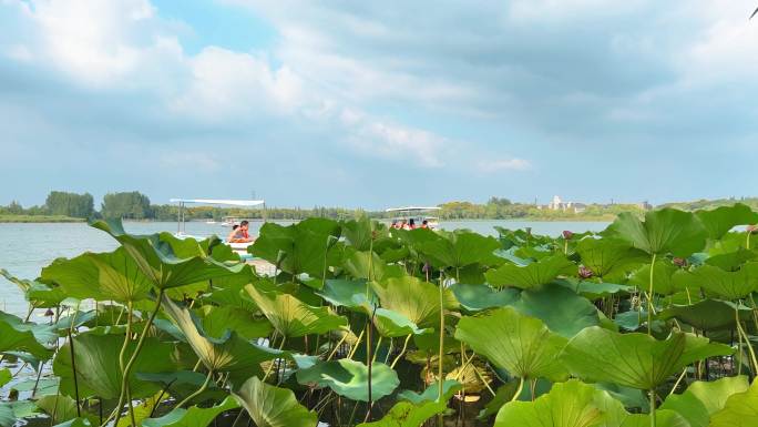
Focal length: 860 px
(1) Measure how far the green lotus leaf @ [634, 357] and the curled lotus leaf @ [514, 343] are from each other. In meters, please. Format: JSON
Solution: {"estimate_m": 0.46}
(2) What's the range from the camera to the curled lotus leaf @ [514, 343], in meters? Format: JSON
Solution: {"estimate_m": 2.73}
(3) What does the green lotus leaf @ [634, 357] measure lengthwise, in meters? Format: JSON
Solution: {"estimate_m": 0.47}
